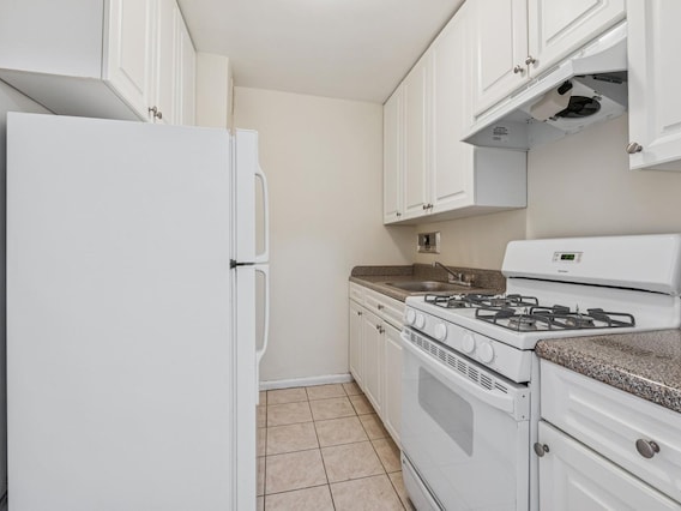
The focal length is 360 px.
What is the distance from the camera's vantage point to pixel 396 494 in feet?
5.44

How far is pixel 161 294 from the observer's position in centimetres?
108

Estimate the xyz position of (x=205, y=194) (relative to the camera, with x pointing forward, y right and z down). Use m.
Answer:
(1.11, -0.41, -0.19)

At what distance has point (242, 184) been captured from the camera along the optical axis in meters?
1.14

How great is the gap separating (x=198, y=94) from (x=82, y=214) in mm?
1573

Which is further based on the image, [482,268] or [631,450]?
[482,268]

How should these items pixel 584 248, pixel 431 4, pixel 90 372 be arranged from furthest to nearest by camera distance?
1. pixel 431 4
2. pixel 584 248
3. pixel 90 372

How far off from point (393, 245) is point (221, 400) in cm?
225

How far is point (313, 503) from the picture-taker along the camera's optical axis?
5.31 feet

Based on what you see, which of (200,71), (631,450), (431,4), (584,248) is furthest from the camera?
(200,71)

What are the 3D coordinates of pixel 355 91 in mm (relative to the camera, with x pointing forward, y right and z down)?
(2912, 127, -1342)

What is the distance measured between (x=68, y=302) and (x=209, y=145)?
603mm

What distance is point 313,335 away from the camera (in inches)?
118

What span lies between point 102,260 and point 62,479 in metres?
0.63

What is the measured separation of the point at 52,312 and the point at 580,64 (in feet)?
5.38

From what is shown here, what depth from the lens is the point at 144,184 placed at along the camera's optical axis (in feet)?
3.52

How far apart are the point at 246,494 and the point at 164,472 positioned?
0.26m

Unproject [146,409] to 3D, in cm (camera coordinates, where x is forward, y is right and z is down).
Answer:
(108, -57, 46)

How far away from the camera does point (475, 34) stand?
5.53 ft

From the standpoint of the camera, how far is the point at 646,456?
0.62 metres

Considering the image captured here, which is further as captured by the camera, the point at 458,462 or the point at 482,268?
the point at 482,268

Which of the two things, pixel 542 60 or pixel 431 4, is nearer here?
pixel 542 60

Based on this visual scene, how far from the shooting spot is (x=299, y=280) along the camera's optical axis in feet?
9.76
